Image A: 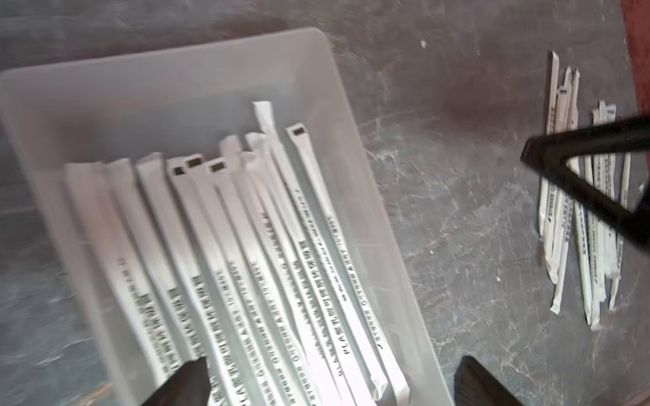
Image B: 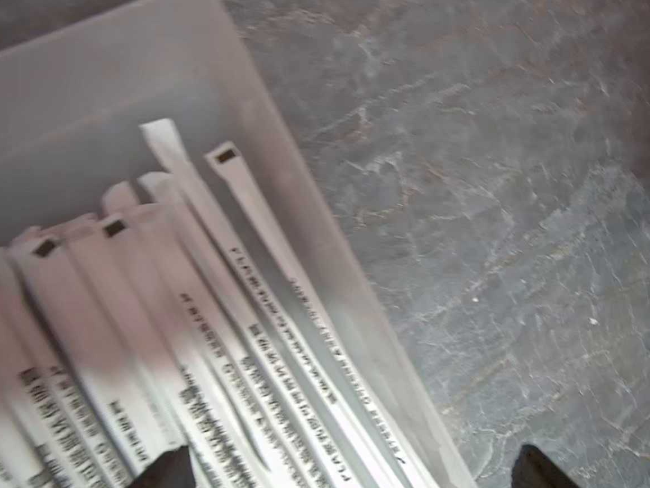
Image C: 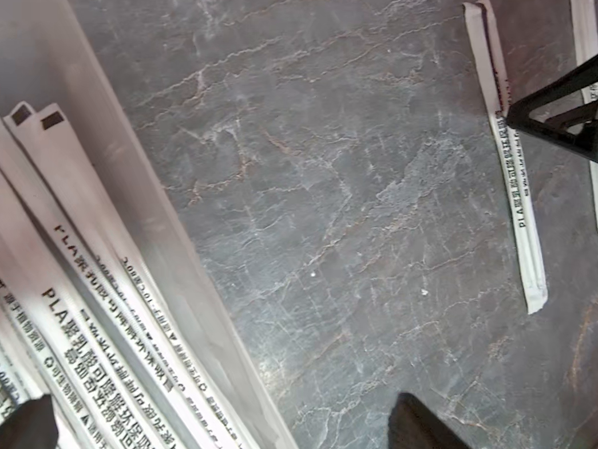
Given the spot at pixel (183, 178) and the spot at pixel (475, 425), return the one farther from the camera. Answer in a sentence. The spot at pixel (475, 425) is more distant.
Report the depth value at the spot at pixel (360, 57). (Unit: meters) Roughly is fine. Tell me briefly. Approximately 0.27 metres.
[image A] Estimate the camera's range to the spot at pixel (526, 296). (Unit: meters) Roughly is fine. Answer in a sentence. That's 0.34 metres.
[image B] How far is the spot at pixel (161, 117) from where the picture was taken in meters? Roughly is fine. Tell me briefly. Roughly 0.20 metres from the viewpoint.
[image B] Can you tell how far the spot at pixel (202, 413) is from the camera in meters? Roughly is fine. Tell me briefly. Approximately 0.18 metres.
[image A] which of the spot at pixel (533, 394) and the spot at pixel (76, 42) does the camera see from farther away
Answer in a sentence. The spot at pixel (533, 394) is the more distant one.
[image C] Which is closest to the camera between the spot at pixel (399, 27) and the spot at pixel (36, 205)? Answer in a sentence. The nearer one is the spot at pixel (36, 205).
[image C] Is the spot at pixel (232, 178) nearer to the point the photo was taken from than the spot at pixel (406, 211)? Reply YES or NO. YES
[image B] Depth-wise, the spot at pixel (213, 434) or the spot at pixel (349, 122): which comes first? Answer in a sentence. That's the spot at pixel (213, 434).
